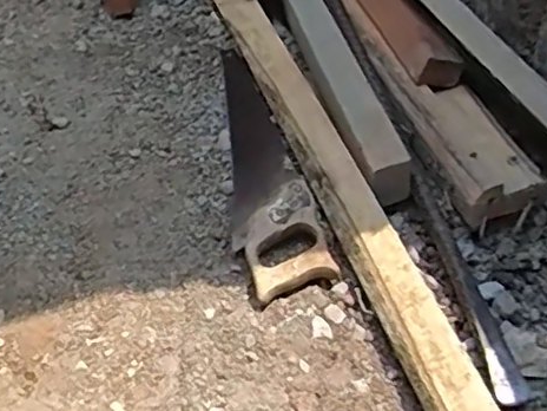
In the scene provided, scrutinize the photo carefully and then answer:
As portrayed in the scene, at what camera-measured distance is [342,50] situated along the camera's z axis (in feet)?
2.93

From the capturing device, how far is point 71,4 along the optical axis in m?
1.08

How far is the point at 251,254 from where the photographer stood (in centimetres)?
73.0

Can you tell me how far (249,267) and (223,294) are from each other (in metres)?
0.04

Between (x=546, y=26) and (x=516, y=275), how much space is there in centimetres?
28.4

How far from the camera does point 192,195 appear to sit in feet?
2.65

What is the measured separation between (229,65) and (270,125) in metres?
0.15

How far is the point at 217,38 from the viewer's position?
1.00m

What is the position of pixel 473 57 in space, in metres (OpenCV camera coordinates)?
(0.238, -0.176, 0.796)

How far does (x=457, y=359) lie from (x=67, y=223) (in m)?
0.45

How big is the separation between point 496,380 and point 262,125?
16.85 inches

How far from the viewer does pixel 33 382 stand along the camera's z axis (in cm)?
65.4

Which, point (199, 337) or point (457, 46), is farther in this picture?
point (457, 46)

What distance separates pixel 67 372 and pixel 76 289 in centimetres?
9.1

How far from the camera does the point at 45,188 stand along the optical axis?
798mm

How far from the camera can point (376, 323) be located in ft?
2.22

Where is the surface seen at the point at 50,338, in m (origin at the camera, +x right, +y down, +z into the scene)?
(-0.226, 0.134, 0.680)

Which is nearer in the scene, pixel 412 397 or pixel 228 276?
pixel 412 397

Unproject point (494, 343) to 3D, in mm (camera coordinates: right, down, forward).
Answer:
(219, 136, 662)

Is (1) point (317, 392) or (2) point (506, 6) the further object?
(2) point (506, 6)

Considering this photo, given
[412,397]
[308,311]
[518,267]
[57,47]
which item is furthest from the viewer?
[57,47]

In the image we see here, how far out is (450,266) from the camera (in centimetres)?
71.2

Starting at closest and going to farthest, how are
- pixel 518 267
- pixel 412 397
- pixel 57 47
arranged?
pixel 412 397, pixel 518 267, pixel 57 47
